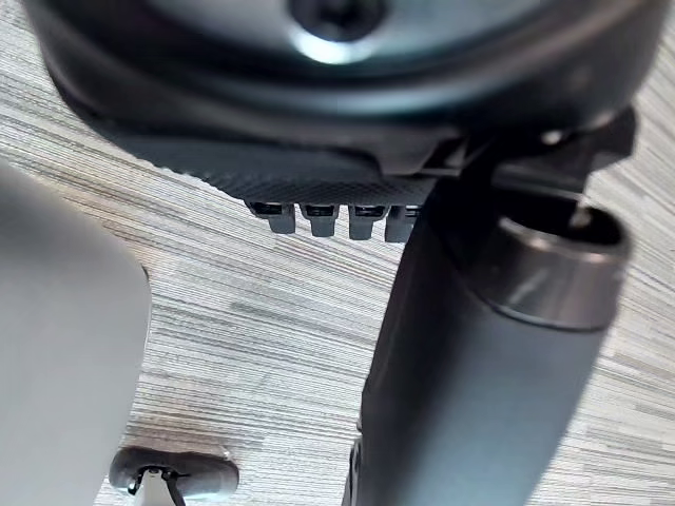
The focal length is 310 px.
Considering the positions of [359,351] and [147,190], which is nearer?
[147,190]

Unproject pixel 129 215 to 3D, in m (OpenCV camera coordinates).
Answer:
(-0.355, -0.088, 0.505)

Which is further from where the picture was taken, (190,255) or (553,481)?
(553,481)

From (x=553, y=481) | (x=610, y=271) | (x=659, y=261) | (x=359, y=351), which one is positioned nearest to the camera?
(x=610, y=271)

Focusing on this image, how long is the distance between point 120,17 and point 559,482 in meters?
1.129

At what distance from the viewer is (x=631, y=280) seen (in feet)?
3.082

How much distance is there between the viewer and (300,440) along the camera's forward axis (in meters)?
0.590

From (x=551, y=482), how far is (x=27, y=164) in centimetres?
126.9

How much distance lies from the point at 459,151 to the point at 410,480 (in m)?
0.061

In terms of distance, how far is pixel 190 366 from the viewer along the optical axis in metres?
0.531

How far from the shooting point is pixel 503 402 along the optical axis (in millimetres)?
48

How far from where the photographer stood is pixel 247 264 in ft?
1.855

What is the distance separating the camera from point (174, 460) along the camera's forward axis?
510 millimetres

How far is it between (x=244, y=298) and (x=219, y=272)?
62 mm

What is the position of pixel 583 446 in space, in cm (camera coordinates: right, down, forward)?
(63.5, 48.0, 84.9)

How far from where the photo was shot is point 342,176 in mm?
58

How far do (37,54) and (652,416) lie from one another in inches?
67.18

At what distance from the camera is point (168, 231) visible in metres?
0.523

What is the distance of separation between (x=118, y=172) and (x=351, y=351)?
50.7 cm

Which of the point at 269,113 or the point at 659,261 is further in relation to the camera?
the point at 659,261

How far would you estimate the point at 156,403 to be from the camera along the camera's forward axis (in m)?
0.512

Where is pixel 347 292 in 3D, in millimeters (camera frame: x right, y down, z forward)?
(-6, 45, 629)

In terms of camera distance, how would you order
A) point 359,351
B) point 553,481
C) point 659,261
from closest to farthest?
point 359,351 → point 553,481 → point 659,261
